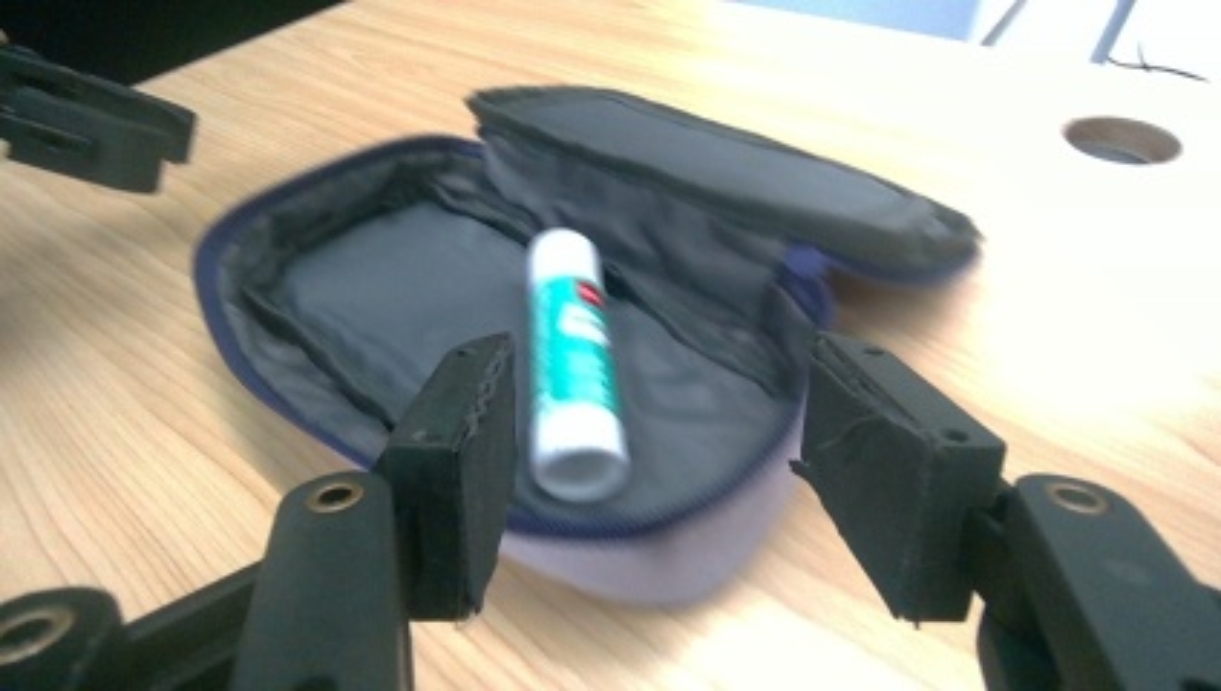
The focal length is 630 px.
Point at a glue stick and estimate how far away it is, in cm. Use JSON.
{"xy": [577, 447], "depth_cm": 16.4}
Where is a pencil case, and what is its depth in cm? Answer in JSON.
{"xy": [361, 266], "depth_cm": 25.7}
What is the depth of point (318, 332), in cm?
22.7
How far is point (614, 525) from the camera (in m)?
0.142
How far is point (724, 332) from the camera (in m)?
0.220
